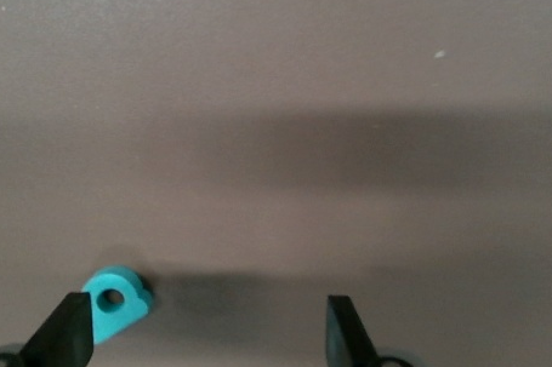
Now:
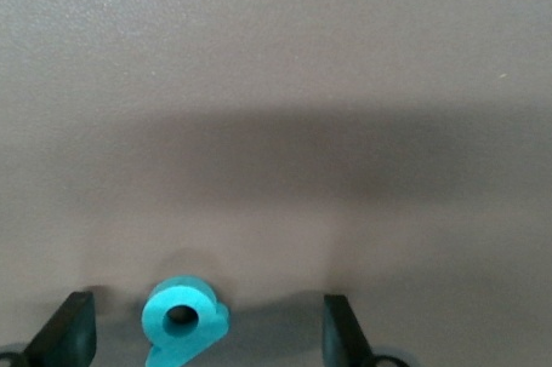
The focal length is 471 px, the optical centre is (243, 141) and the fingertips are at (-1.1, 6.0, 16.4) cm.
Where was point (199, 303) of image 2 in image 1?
[125, 289]
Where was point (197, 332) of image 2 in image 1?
[122, 310]
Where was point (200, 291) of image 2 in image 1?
[127, 279]
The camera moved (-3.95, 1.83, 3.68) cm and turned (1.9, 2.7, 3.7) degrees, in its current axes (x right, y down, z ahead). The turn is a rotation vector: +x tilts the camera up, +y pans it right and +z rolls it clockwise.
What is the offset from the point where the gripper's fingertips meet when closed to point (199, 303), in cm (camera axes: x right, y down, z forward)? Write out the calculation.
In image 1: (125, 289)
Lens distortion: small
Corrected for the turn = (125, 289) rotated by (-1.9, -2.7, -3.7) degrees = (110, 317)
Disparity in x = 110 - 199 = -89 px
Pixels from centre = 110 - 243 = -133 px
Depth = (focal length · move right - pixels from centre · move ahead) / disparity = (471 · (-3.95) - (-133) · 3.68) / (-89) = (-1860.45 - (-489.44)) / (-89) = -1371.01 / (-89) = 15.4 cm
Right of the camera = (x - centre x) · depth / focal length = (199 - 243) · 15.4 / 471 = -1.4 cm
Down from the camera = (y - centre y) · depth / focal length = (303 - 141) · 15.4 / 471 = 5.3 cm
From the fingertips = (right, down, depth) - fingertips = (-1.4, 5.3, 15.4) - (-1.1, 6.0, 16.4) = (-0.3, -0.7, -1.0) cm
Is that point where the fingertips would close? yes
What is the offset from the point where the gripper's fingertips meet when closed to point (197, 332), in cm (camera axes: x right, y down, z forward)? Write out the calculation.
In image 1: (122, 310)
Lens distortion: small
Corrected for the turn = (122, 310) rotated by (-1.9, -2.7, -3.7) degrees = (108, 339)
Disparity in x = 108 - 197 = -89 px
Pixels from centre = 108 - 243 = -135 px
Depth = (focal length · move right - pixels from centre · move ahead) / disparity = (471 · (-3.95) - (-135) · 3.68) / (-89) = (-1860.45 - (-496.8)) / (-89) = -1363.65 / (-89) = 15.3 cm
Right of the camera = (x - centre x) · depth / focal length = (197 - 243) · 15.3 / 471 = -1.5 cm
Down from the camera = (y - centre y) · depth / focal length = (332 - 141) · 15.3 / 471 = 6.2 cm
From the fingertips = (right, down, depth) - fingertips = (-1.5, 6.2, 15.3) - (-1.1, 6.0, 16.4) = (-0.4, 0.2, -1.1) cm
Is that point where the fingertips would close? yes
